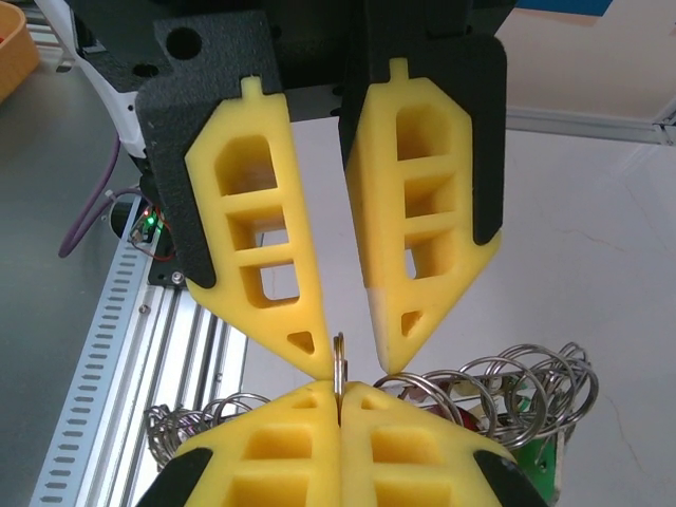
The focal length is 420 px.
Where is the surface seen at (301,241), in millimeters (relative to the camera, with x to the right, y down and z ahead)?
(-7, -2, 82)

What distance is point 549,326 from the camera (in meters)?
0.493

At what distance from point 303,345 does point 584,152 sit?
0.694 m

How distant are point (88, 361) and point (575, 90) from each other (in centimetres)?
82.2

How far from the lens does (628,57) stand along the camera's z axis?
645mm

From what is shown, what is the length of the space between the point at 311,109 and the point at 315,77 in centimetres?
1.7

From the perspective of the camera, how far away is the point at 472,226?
86mm

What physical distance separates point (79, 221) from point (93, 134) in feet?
0.696

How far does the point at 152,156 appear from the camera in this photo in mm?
75

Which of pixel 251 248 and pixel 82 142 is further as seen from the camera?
pixel 82 142

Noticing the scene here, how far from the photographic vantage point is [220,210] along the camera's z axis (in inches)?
3.12

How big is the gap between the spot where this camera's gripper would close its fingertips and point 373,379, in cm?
37.0

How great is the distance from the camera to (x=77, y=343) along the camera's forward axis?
17.40 inches

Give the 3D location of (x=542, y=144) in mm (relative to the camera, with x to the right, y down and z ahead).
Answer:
(319, -169, 637)

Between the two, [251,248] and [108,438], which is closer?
[251,248]

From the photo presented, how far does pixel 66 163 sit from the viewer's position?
0.548 meters

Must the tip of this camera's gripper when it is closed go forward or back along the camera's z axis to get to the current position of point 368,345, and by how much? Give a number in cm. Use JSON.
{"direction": "forward", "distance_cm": 37.1}

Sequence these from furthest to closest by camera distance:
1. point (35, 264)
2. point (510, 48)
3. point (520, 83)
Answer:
1. point (520, 83)
2. point (510, 48)
3. point (35, 264)

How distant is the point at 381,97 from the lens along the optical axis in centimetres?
7.6

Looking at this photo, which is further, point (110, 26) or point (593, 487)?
point (593, 487)

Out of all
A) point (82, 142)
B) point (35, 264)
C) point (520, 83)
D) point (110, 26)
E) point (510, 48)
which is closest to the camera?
point (110, 26)

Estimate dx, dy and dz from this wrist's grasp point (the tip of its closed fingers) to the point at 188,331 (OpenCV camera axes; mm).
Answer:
(-165, 53, 366)

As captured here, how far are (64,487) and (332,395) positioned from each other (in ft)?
1.420

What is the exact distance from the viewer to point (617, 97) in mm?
712

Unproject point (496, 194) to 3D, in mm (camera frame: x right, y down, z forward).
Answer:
(33, -12, 85)

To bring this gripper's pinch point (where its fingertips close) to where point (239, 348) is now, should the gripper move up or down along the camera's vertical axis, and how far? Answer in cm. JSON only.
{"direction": "down", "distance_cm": 7.0}

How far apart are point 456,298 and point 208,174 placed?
5.7cm
